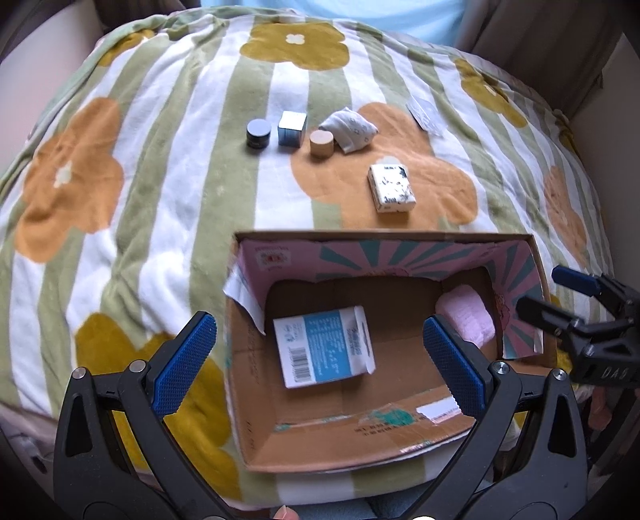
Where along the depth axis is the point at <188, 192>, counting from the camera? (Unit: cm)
about 30.7 cm
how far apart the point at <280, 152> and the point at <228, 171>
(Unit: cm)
about 8.2 cm
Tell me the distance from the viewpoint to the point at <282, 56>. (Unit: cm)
about 40.9 cm
